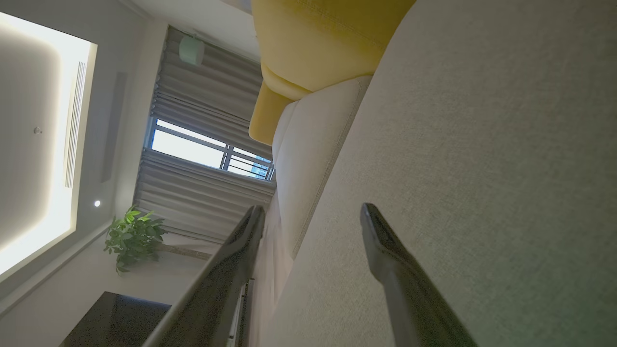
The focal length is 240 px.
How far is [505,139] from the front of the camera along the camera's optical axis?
14.4cm

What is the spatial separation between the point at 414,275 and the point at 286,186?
85.2 cm

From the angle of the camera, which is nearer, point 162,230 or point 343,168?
point 343,168

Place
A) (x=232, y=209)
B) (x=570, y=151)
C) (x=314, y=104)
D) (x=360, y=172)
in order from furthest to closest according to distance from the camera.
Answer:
(x=232, y=209) > (x=314, y=104) > (x=360, y=172) > (x=570, y=151)

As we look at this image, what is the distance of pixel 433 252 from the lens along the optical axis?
167 mm

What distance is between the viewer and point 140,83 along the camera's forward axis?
3.082 m

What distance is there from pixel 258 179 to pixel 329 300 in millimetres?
3653

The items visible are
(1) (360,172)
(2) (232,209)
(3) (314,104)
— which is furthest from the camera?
(2) (232,209)

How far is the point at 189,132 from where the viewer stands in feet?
11.688

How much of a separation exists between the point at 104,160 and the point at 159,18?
193.0cm

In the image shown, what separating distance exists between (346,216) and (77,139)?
3.392m

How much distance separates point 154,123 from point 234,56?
151.9 centimetres

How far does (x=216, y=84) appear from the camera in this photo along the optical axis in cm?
328.8

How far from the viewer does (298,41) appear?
62.1 cm

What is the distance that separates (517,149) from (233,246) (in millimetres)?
164

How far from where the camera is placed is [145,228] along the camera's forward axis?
300.1 centimetres

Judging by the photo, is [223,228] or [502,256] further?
[223,228]

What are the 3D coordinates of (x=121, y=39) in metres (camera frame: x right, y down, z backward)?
(-2.137, -1.747, -2.595)

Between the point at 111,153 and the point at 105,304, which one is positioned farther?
the point at 111,153

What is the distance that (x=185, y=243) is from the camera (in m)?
3.618

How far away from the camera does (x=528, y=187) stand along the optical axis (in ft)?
0.409

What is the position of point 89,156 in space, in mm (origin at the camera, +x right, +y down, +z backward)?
(-2641, -430, -2776)

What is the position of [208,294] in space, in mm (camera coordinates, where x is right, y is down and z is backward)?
(-28, 29, -66)
